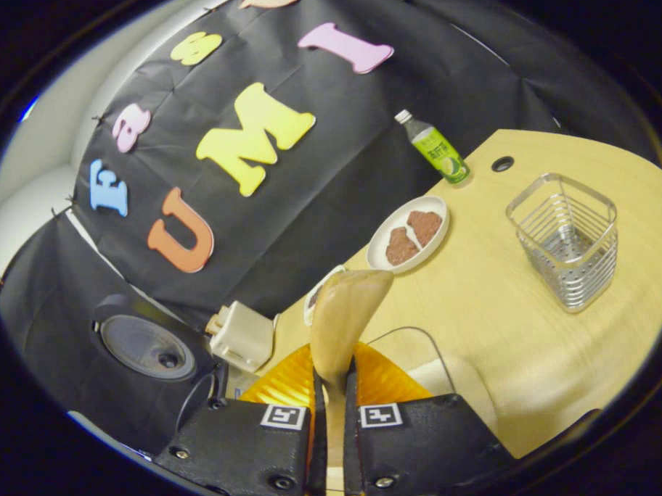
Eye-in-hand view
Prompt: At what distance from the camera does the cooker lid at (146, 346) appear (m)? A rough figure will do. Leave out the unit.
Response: 0.28

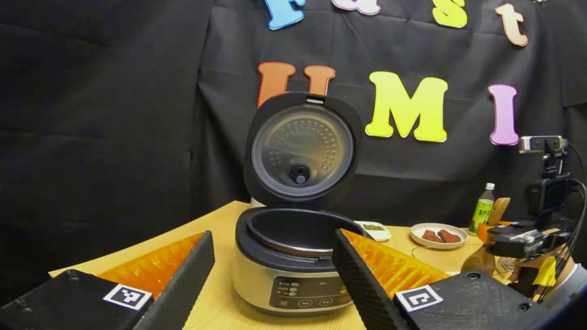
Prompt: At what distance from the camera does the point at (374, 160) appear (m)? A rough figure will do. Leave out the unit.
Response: 0.98

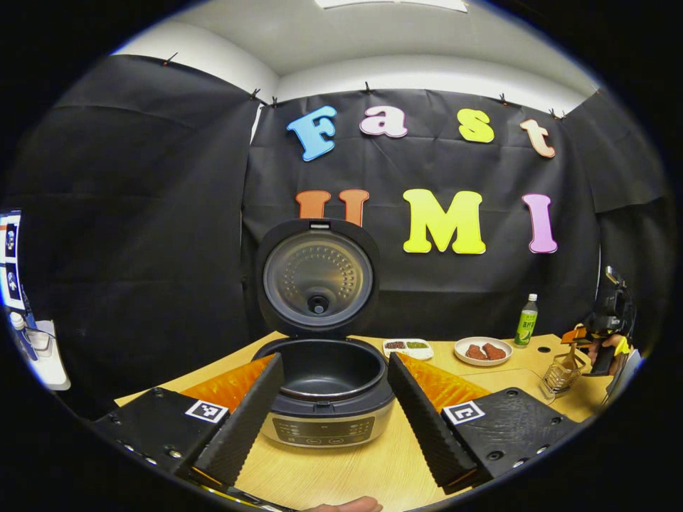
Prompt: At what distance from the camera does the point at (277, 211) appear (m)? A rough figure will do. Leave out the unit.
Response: 0.97

